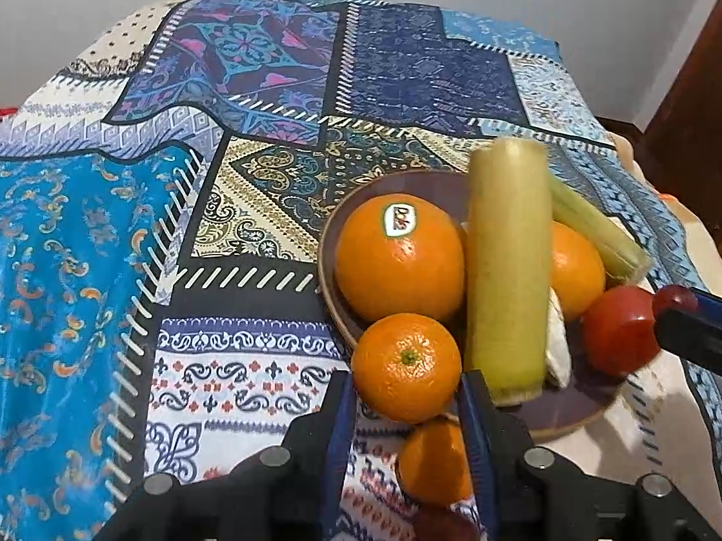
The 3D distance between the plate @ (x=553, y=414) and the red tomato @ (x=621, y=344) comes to 4.8 cm.
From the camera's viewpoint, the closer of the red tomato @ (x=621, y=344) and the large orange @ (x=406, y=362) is the large orange.
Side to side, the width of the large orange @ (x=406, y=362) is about 3.1 cm.
